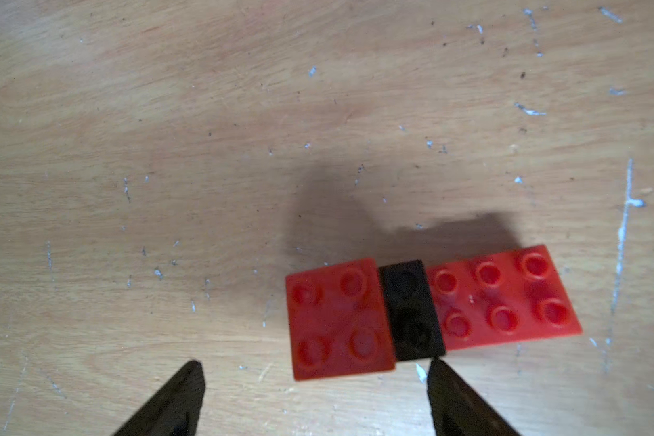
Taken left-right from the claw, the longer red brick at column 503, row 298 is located 0.077 m right.
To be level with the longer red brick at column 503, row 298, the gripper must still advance 0.020 m.
